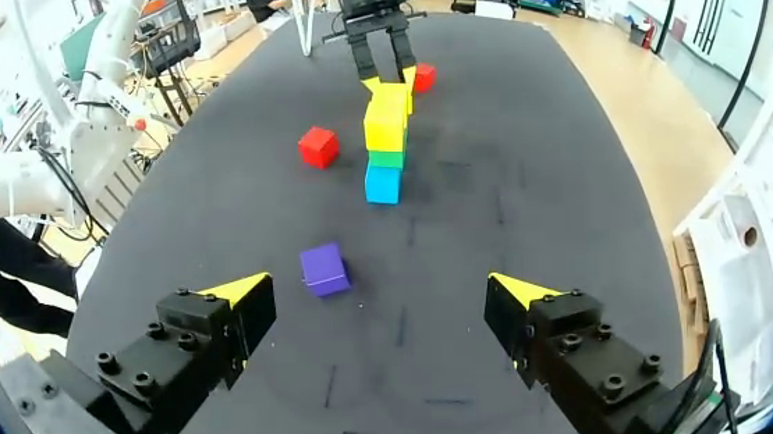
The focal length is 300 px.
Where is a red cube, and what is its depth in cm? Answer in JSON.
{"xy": [318, 146], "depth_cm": 29.8}
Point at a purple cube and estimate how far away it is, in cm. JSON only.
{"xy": [321, 262], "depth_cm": 21.2}
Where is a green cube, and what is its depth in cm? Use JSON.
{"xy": [379, 157], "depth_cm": 26.0}
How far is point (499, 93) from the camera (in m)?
0.399
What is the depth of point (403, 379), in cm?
17.6
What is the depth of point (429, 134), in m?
0.345
